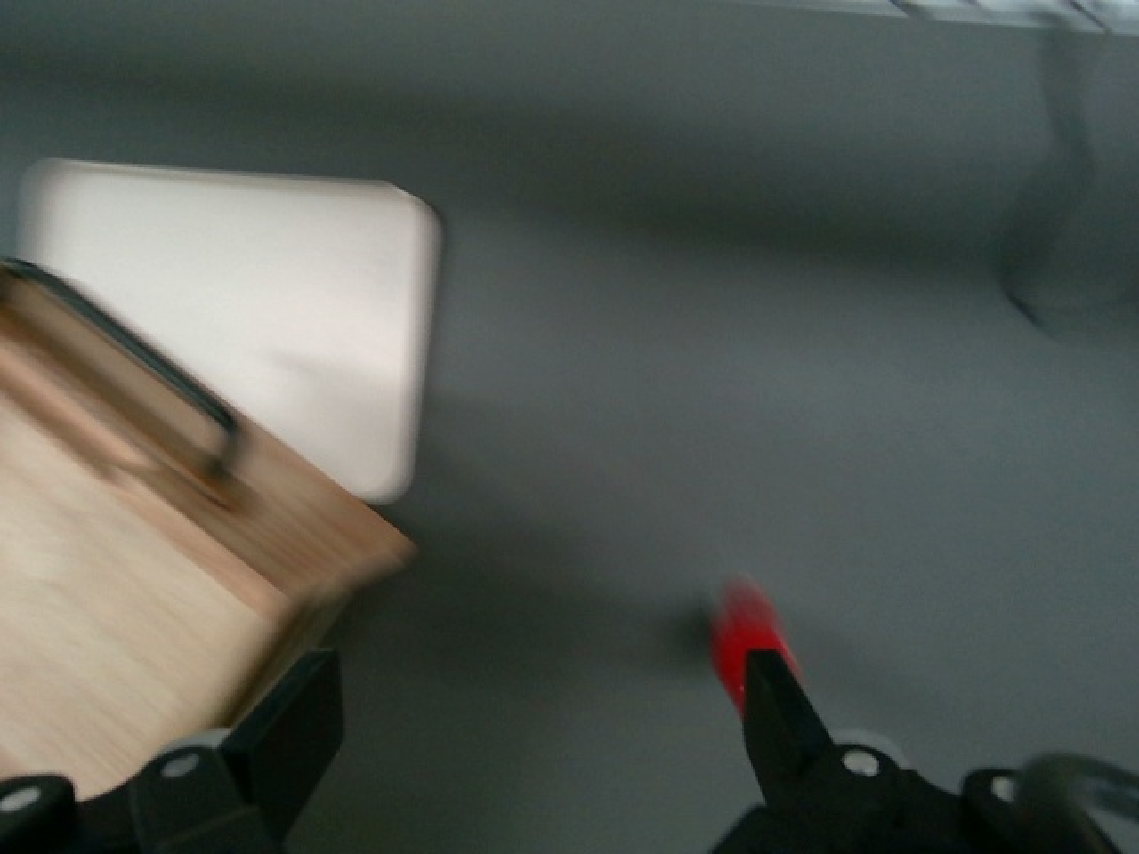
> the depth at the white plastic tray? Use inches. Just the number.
22.3
